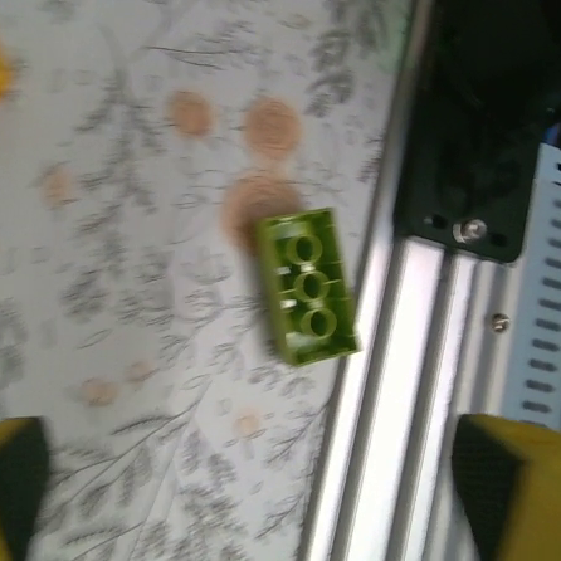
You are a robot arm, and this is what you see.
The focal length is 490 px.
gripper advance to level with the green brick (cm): 11.8
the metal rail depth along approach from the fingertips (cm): 12.4
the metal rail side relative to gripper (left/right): right
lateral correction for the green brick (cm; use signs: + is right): 2.8
